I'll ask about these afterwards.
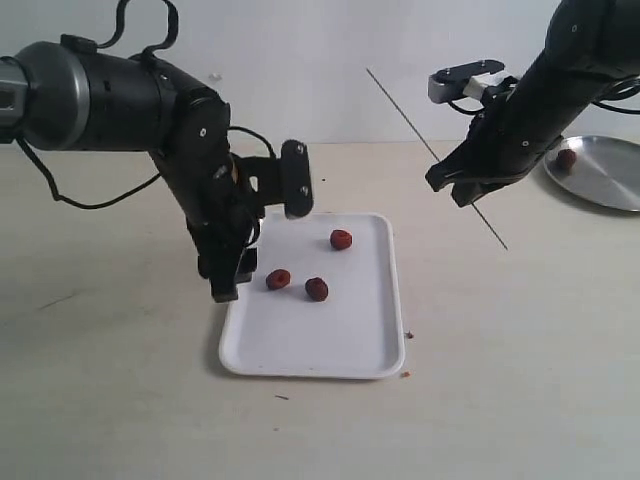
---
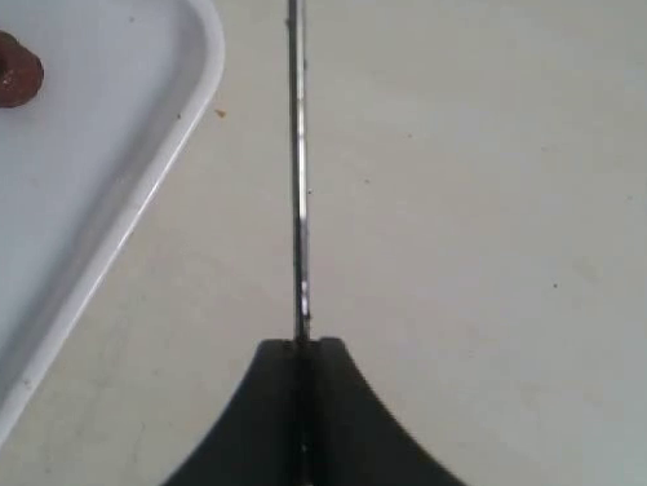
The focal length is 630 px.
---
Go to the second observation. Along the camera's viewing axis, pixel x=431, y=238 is 8.9 inches out.
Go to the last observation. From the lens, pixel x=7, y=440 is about 8.7 inches away.
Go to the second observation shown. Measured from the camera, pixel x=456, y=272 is 8.9 inches away.
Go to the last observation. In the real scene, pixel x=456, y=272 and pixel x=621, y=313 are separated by 2.3 inches, point to point.
